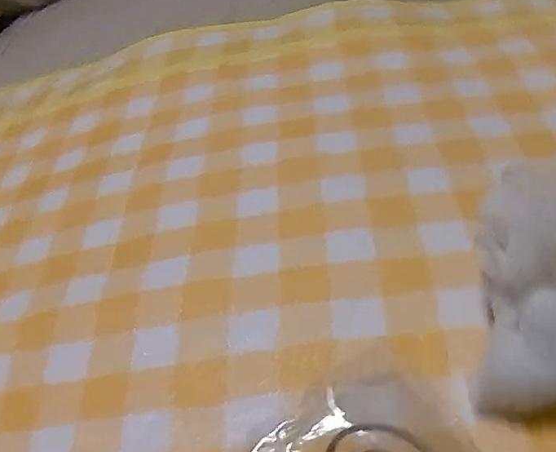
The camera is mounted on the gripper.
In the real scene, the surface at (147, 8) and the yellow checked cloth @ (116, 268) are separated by 334 millimeters, point to point.
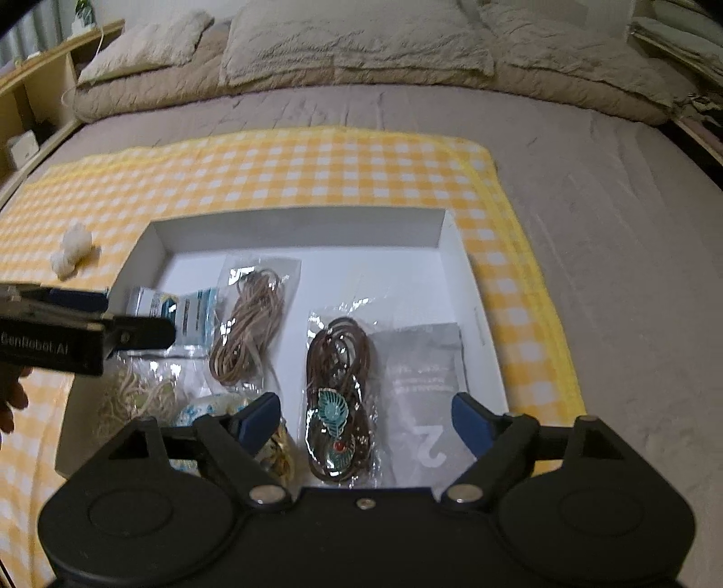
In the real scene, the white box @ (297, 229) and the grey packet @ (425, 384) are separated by 195 millimeters, point to point.
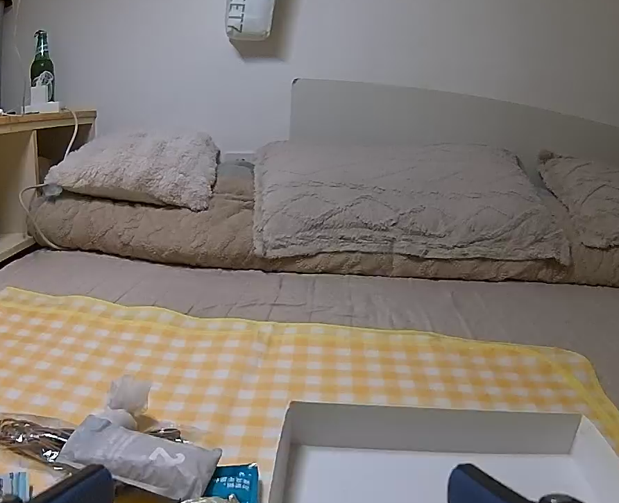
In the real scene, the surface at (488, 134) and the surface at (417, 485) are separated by 1163 millimeters, point to point.
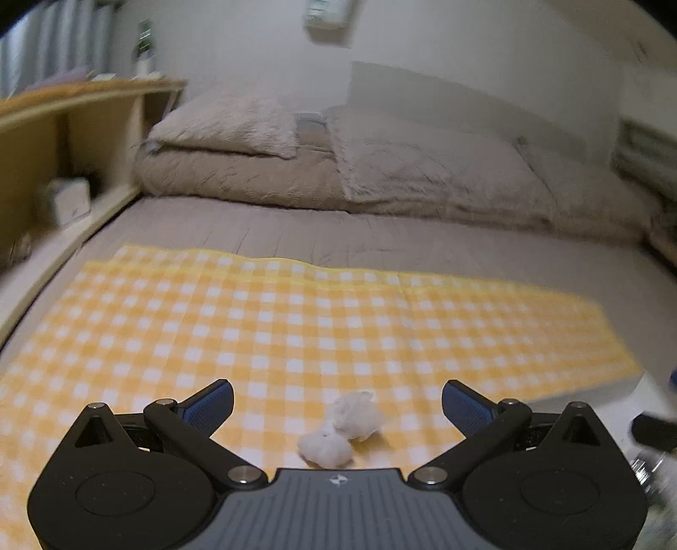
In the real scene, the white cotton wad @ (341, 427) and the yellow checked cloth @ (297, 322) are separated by 179 millimeters, point to point.
